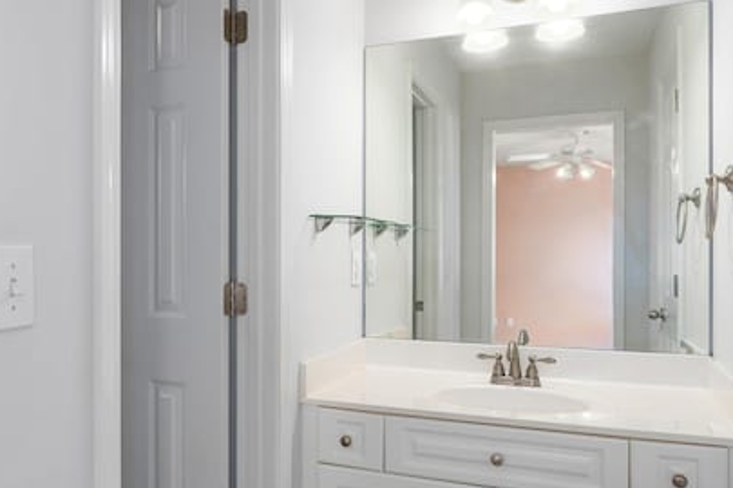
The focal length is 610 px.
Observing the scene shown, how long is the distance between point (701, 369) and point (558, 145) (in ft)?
2.91

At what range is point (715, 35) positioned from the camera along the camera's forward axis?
2026 millimetres

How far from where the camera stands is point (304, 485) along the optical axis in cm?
181

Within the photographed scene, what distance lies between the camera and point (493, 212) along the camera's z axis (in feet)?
7.80

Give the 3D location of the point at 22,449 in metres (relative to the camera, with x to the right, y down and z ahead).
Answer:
(-0.53, 0.32, 0.88)

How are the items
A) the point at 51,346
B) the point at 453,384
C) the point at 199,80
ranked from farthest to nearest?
the point at 453,384 > the point at 199,80 > the point at 51,346

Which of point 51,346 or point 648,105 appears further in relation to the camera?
point 648,105

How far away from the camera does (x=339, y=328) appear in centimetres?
216

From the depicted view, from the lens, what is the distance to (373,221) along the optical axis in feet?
7.53

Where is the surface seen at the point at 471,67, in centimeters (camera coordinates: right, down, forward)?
(39, -66, 237)

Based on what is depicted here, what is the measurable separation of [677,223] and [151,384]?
1.77 metres

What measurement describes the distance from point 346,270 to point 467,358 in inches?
22.2

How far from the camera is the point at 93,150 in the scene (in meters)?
1.03

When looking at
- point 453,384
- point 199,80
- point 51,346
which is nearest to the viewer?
point 51,346

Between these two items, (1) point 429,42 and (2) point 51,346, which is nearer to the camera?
(2) point 51,346

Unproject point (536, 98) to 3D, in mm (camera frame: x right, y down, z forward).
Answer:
(611, -527, 2316)

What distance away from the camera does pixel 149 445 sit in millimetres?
1783

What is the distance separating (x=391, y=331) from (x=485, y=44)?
1.13 m

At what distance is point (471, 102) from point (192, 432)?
5.11 feet

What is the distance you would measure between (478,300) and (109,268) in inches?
62.1

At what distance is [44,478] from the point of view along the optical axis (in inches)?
36.4

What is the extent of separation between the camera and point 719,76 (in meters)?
1.94
